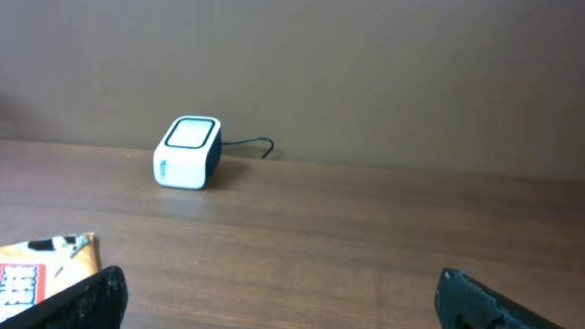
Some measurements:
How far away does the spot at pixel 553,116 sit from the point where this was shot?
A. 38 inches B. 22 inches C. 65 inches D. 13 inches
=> B
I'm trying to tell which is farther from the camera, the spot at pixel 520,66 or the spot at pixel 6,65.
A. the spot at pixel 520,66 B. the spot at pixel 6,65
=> B
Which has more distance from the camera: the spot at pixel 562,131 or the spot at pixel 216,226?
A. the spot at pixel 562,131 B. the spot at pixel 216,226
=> A
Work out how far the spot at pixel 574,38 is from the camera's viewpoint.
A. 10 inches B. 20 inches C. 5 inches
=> B
